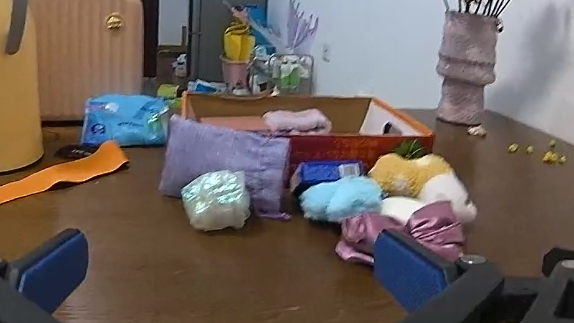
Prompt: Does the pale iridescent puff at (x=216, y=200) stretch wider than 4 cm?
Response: yes

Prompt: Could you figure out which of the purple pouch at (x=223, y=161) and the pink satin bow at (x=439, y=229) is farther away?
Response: My answer is the purple pouch.

